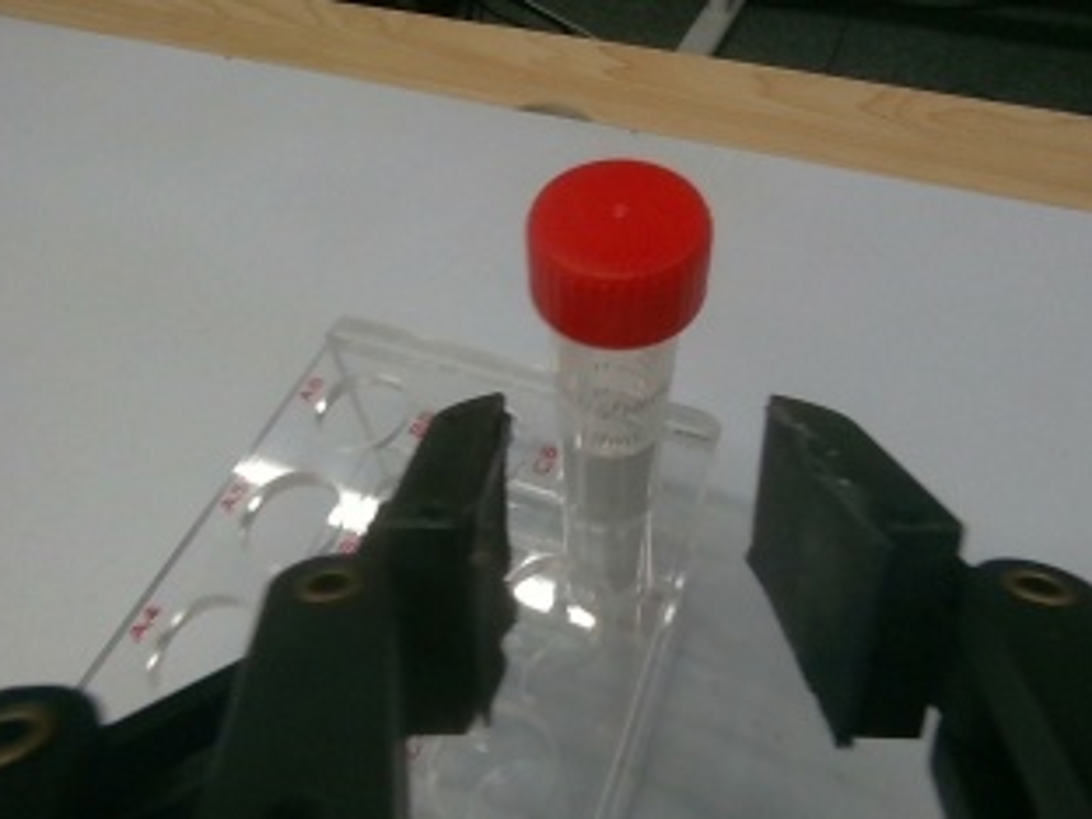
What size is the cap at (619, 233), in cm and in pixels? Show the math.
True span ≈ 2.1 cm
Edges: (619, 162), (619, 348)
Span in pixels = 348 - 162 = 186 px
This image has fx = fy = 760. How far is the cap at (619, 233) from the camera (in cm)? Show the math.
Depth = focal length × true span / span in pixels = 760 × 2.1 / 186 = 8.6 cm
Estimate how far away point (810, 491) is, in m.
0.084
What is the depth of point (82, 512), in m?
0.212
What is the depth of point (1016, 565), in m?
0.071
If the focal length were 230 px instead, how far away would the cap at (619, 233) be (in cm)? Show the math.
Depth = focal length × true span / span in pixels = 230 × 2.1 / 186 = 2.6 cm
